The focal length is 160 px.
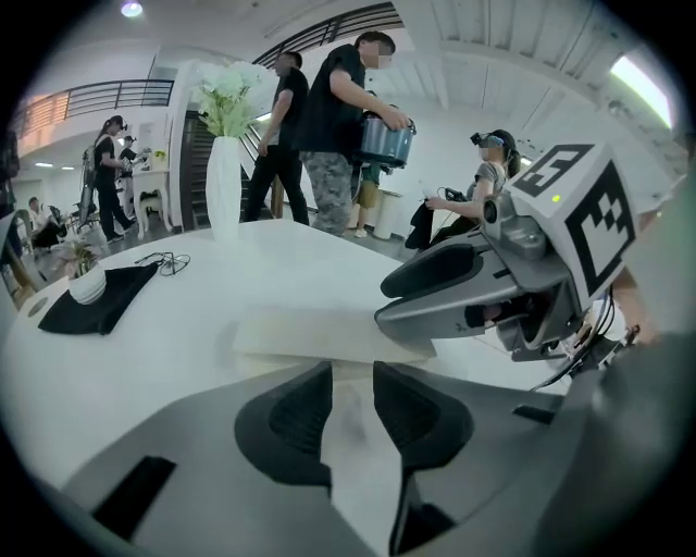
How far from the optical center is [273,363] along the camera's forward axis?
0.126 m

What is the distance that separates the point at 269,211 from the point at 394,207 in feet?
6.717

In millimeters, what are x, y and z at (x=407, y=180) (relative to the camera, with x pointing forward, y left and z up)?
(2325, -917, 1622)

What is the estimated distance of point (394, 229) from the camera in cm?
272.8

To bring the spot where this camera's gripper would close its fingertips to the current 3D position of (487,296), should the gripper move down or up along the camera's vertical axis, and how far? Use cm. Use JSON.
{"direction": "up", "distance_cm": 4.4}

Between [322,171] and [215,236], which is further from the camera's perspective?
[322,171]

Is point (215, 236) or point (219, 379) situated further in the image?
point (215, 236)

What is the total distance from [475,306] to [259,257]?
311 mm

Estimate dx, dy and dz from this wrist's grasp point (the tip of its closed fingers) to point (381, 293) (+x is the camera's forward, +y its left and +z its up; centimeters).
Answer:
(14.8, -4.1, 3.4)

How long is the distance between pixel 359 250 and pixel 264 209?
108.79 inches

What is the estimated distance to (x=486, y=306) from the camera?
0.080 meters

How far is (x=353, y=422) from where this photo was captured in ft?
0.319

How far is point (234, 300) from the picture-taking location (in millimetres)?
172

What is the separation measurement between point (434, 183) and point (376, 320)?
2844 millimetres

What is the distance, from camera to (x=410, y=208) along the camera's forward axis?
8.096ft

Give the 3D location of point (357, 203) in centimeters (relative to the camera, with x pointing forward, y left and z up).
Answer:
(220.1, -10.1, 109.1)

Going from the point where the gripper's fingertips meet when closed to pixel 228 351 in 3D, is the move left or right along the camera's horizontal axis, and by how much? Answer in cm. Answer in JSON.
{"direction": "left", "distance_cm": 11.4}

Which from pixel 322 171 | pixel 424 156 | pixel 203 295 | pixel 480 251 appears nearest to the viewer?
pixel 480 251

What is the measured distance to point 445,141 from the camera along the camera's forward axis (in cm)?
184.1

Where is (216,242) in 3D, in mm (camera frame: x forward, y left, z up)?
(291, 284, 83)

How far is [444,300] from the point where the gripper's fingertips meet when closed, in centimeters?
6.8

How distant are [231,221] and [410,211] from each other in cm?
271.0

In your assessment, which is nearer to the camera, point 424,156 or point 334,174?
point 334,174

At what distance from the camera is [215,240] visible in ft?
0.964

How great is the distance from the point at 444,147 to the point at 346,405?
3.110 metres

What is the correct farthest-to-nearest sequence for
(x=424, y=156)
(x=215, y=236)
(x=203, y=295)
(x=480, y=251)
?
(x=424, y=156) → (x=215, y=236) → (x=203, y=295) → (x=480, y=251)

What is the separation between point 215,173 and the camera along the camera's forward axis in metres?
0.225
